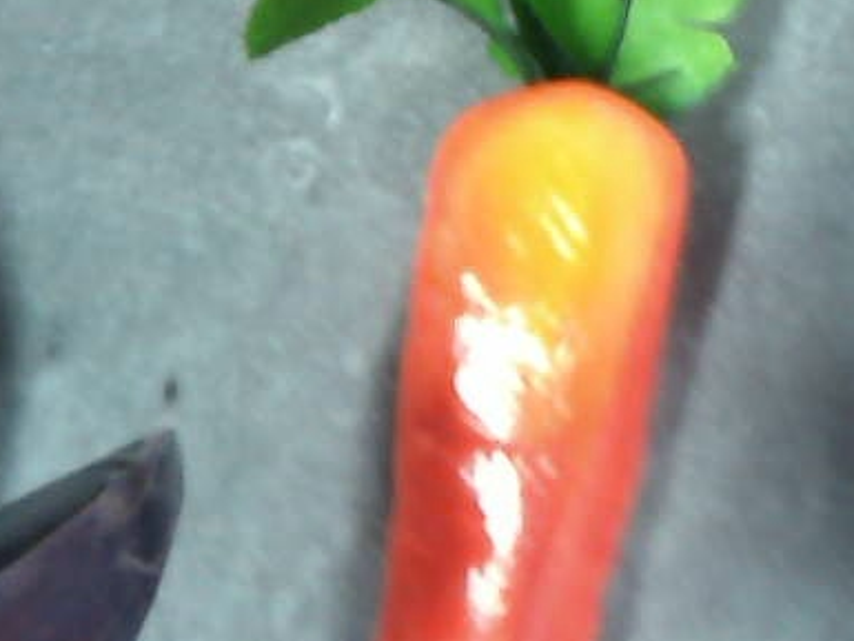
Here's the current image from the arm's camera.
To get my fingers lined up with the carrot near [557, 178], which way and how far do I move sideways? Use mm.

Best guess: 3 mm right.

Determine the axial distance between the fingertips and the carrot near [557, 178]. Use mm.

It's 14 mm.

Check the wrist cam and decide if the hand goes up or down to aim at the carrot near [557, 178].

Up.

